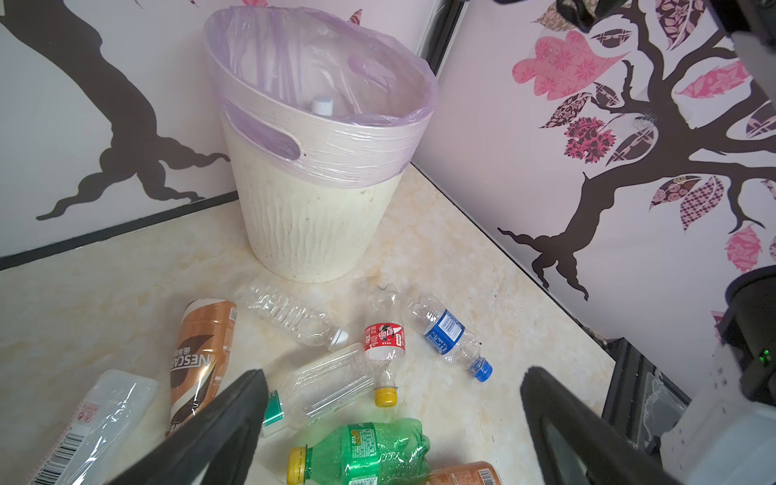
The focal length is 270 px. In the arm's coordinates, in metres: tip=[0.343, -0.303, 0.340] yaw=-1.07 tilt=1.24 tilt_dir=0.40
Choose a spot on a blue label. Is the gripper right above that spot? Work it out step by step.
Blue label: at (443, 336)
Where the gripper would land: (314, 470)
Offset right in the picture ~ 0.171 m
Offset up in the picture ~ 0.154 m
Picture right, in the arm's axes = (cos(yaw), sin(yaw)) = (cos(-1.07), sin(-1.07)) = (0.480, -0.877)
Picture up, in the arm's axes = (-sin(yaw), cos(yaw)) = (0.877, 0.480)
Move = offset right * picture right + offset up * picture up = 0.171 * (0.480, -0.877) + 0.154 * (0.877, 0.480) = (0.217, -0.076) m
Goal = tip + move = (0.343, -0.303) + (0.217, -0.076) = (0.560, -0.379) m
Length of the move = sqrt(0.217**2 + (-0.076)**2) = 0.230 m
Lined up (within 0.02 m)? 0.230 >= 0.02, so no
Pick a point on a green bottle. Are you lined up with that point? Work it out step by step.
Green bottle: at (367, 453)
Where the gripper would land: (314, 470)
Offset right in the picture ~ 0.053 m
Offset up in the picture ~ 0.012 m
Picture right, in the arm's axes = (cos(yaw), sin(yaw)) = (cos(-1.07), sin(-1.07)) = (0.480, -0.877)
Picture up, in the arm's axes = (-sin(yaw), cos(yaw)) = (0.877, 0.480)
Move = offset right * picture right + offset up * picture up = 0.053 * (0.480, -0.877) + 0.012 * (0.877, 0.480) = (0.036, -0.041) m
Goal = tip + move = (0.343, -0.303) + (0.036, -0.041) = (0.379, -0.344) m
Length of the move = sqrt(0.036**2 + (-0.041)**2) = 0.055 m
Lined up (within 0.02 m)? 0.055 >= 0.02, so no
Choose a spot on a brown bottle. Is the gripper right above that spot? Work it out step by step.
Brown bottle: at (475, 470)
Where the gripper would land: (314, 470)
Offset right in the picture ~ 0.189 m
Offset up in the picture ~ 0.000 m
Picture right, in the arm's axes = (cos(yaw), sin(yaw)) = (cos(-1.07), sin(-1.07)) = (0.480, -0.877)
Picture up, in the arm's axes = (-sin(yaw), cos(yaw)) = (0.877, 0.480)
Move = offset right * picture right + offset up * picture up = 0.189 * (0.480, -0.877) + 0.000 * (0.877, 0.480) = (0.091, -0.166) m
Goal = tip + move = (0.343, -0.303) + (0.091, -0.166) = (0.434, -0.469) m
Length of the move = sqrt(0.091**2 + (-0.166)**2) = 0.189 m
Lined up (within 0.02 m)? 0.189 >= 0.02, so no
